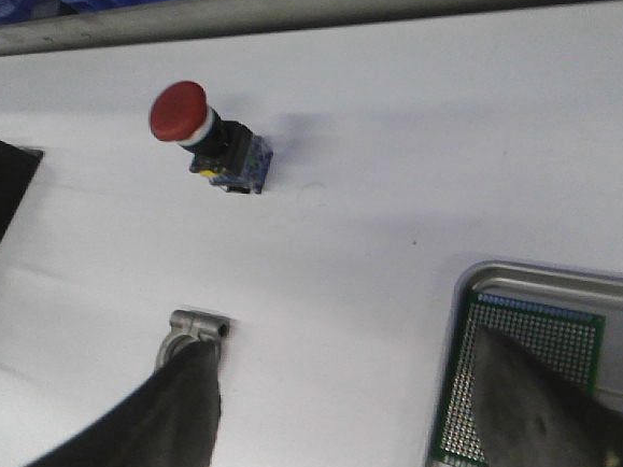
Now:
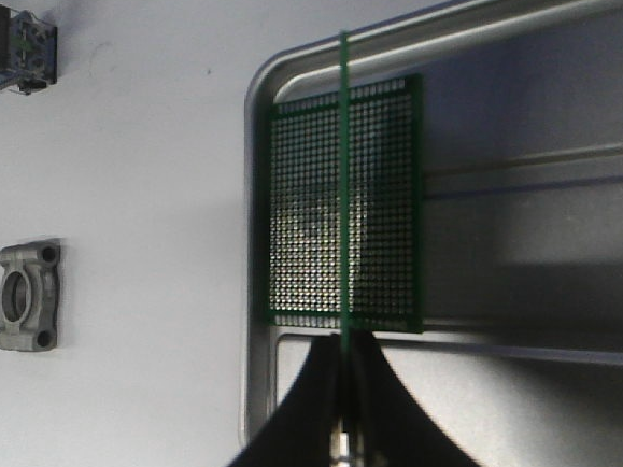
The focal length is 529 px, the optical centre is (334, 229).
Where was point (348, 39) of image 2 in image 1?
[554, 273]
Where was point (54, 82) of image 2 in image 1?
[258, 193]
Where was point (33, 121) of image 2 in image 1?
[227, 214]
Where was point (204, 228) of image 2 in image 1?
[384, 360]
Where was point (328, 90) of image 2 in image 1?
[525, 299]
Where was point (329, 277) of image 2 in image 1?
hidden
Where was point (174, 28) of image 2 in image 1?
[389, 198]
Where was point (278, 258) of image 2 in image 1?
[455, 409]
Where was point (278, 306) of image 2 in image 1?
[448, 448]
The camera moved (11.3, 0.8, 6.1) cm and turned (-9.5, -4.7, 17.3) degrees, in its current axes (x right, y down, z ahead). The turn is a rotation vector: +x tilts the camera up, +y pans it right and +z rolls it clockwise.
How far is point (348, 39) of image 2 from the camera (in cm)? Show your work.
In image 1: (554, 273)
Lens distortion: small
With the camera's turn undone = (554, 273) rotated by (9.5, 4.7, -17.3) degrees = (599, 109)
Shift in x = 599 - 348 = 251 px
Pixels from centre = 599 - 334 = 265 px
Depth = (focal length × move right - pixels from centre × move ahead) / shift = (529 × 11.3 - 265 × 6.1) / 251 = (5977.7 - 1616.5) / 251 = 4361.2 / 251 = 17.4 cm
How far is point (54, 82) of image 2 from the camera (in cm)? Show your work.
In image 1: (258, 193)
Lens distortion: small
With the camera's turn undone = (258, 193) rotated by (9.5, 4.7, -17.3) degrees = (280, 123)
Shift in x = 280 - 54 = 226 px
Pixels from centre = 280 - 334 = -54 px
Depth = (focal length × move right - pixels from centre × move ahead) / shift = (529 × 11.3 - (-54) × 6.1) / 226 = (5977.7 - (-329.4)) / 226 = 6307.1 / 226 = 27.9 cm
